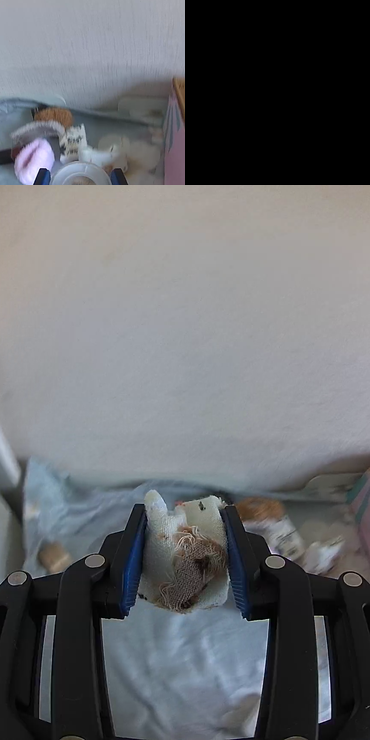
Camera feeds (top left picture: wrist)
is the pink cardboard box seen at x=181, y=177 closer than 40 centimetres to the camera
Yep
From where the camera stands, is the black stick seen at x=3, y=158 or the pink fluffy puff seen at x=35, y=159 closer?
pink fluffy puff
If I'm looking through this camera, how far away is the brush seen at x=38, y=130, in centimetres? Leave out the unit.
27.8
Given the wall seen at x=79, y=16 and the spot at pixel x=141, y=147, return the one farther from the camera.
spot at pixel x=141, y=147
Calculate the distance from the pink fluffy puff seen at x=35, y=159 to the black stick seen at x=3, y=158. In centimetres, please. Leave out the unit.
8.3
